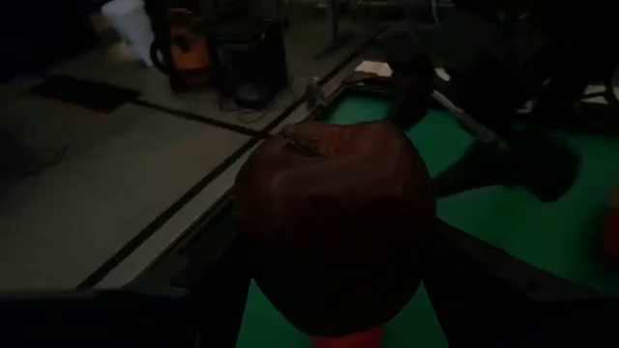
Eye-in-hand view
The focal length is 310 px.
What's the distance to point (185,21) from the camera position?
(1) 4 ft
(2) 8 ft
(2) 8 ft
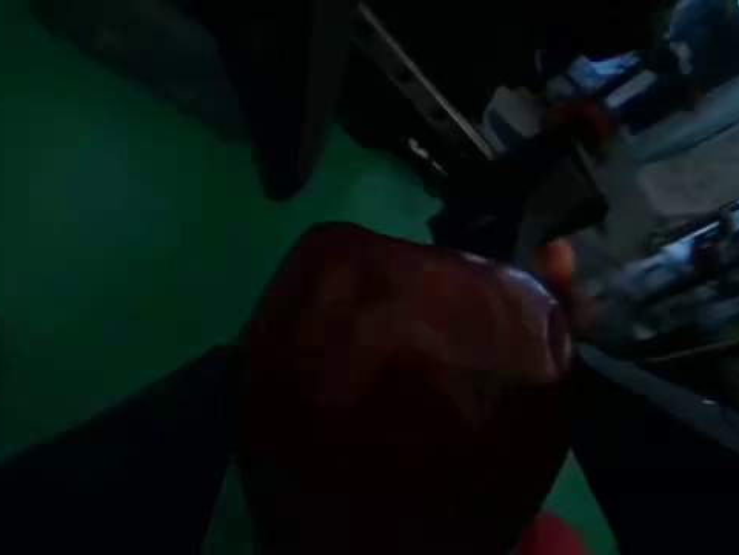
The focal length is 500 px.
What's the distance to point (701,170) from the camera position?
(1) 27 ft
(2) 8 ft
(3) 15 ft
(3) 15 ft
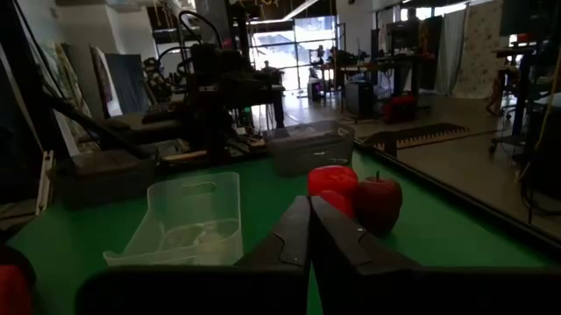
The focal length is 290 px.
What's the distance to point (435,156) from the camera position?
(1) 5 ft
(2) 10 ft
(2) 10 ft
